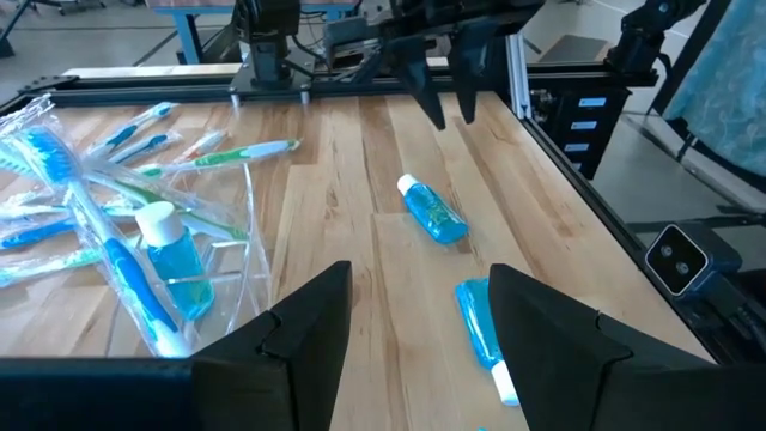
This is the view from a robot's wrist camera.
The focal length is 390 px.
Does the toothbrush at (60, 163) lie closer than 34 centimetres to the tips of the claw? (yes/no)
Yes.

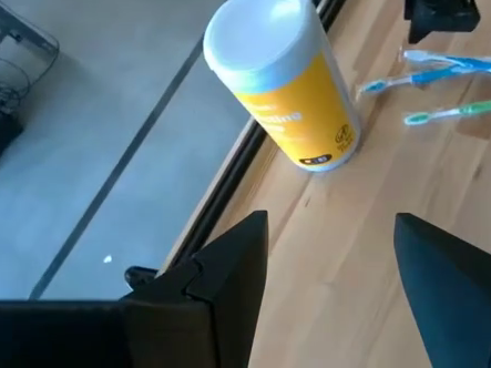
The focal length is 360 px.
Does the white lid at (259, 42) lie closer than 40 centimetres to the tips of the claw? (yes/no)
Yes.

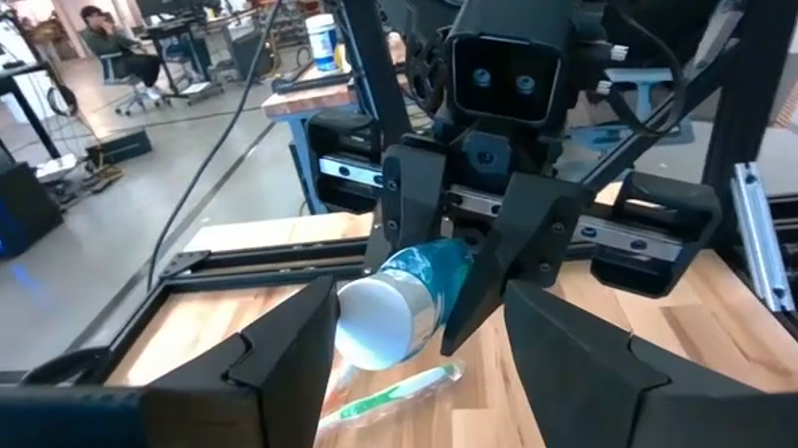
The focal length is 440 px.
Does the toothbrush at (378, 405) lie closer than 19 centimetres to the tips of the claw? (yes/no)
No.

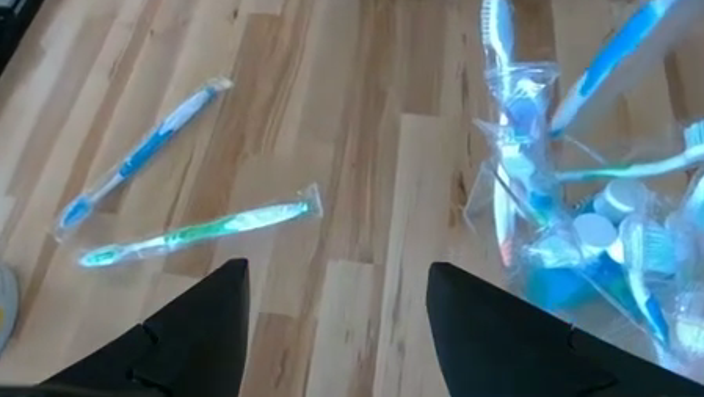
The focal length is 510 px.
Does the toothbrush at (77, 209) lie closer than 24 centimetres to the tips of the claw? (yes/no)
No.

